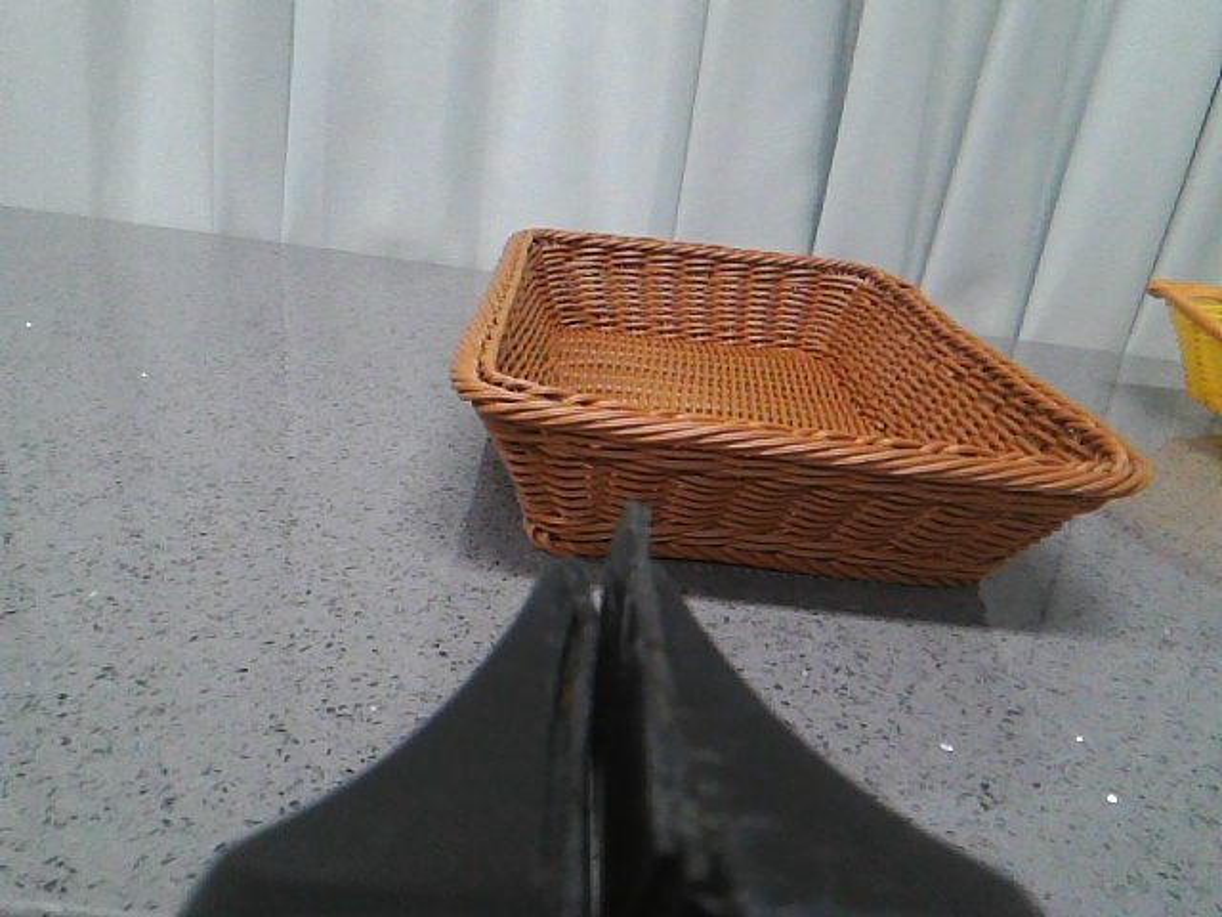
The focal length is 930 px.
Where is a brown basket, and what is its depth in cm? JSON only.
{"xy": [799, 411], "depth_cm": 50.2}
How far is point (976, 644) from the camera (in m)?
0.323
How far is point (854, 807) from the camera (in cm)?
6.4
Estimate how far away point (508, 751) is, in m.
0.070
